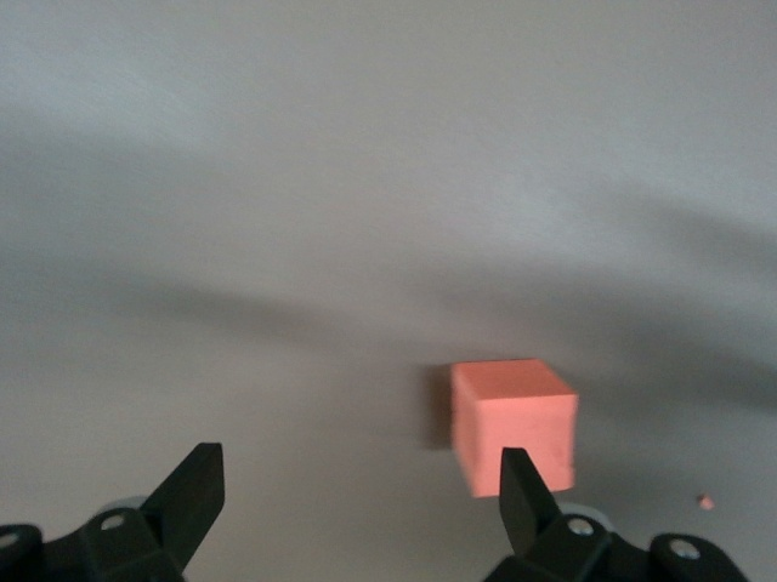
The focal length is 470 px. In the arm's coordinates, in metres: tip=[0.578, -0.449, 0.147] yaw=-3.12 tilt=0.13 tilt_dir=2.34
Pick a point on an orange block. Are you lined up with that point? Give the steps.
Orange block: at (511, 403)
Where the gripper would land: (356, 353)
Gap right in the image ≈ 0.081 m
Gap up in the image ≈ -0.012 m
Image right, in the arm's axes = (cos(yaw), sin(yaw)) = (cos(-3.12), sin(-3.12)) = (-1.000, -0.022)
Image up, in the arm's axes = (-sin(yaw), cos(yaw)) = (0.022, -1.000)
Move = gap right * image right + gap up * image up = 0.081 * (-1.000, -0.022) + (-0.012) * (0.022, -1.000) = (-0.081, 0.010) m
New position = tip + move = (0.578, -0.449) + (-0.081, 0.010) = (0.497, -0.439) m
Distance to move = sqrt((-0.081)^2 + 0.010^2) = 0.082 m
Lined up (within 0.02 m)? 0.082 >= 0.02, so no
